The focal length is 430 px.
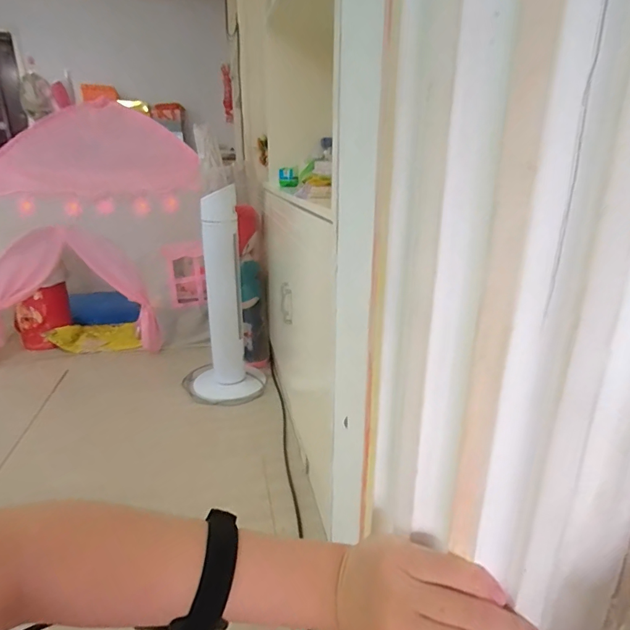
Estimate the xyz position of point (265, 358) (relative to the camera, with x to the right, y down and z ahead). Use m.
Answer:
(-0.224, 0.199, 1.971)

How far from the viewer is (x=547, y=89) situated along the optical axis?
166mm

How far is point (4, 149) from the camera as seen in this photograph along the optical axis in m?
1.774

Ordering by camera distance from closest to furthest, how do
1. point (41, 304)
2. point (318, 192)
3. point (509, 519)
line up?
1. point (509, 519)
2. point (318, 192)
3. point (41, 304)

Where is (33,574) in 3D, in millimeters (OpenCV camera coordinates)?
(-164, 152, 252)

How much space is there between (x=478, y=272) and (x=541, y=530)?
0.461ft

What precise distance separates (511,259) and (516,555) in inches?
6.38

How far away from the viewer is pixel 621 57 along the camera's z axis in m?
0.157

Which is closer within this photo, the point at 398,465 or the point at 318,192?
the point at 398,465

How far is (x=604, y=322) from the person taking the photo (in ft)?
0.599

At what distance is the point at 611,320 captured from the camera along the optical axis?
0.182 m

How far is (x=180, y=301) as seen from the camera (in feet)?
6.939

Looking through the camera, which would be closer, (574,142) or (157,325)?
(574,142)

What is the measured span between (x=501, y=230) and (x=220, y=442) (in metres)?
1.505

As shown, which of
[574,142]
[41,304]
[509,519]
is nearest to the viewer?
[574,142]

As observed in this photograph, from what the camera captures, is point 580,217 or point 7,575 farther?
point 7,575

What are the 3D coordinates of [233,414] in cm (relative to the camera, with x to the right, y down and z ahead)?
(-31.8, 38.5, 167.4)

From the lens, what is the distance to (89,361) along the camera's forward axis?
6.782 ft

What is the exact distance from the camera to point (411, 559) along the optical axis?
0.830 feet

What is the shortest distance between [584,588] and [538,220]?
0.202 metres

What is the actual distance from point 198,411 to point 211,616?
59.68 inches

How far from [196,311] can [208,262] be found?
46.2 centimetres

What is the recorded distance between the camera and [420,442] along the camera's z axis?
24.9cm
